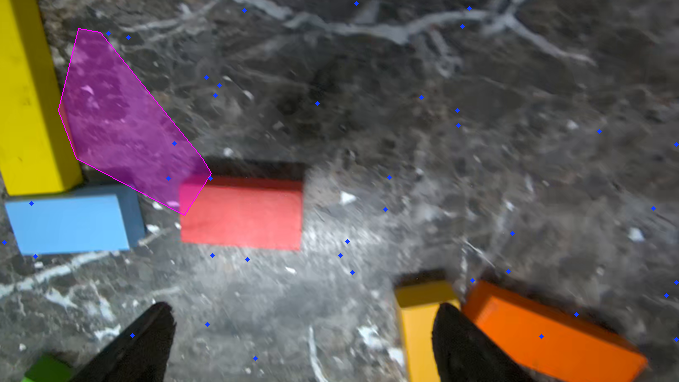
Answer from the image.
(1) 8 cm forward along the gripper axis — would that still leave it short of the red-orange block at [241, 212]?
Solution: No.
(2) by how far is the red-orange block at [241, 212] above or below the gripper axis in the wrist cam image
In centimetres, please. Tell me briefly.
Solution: Nudge it 0.3 cm up.
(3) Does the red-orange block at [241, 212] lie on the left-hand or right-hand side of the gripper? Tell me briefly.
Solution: My answer: left.
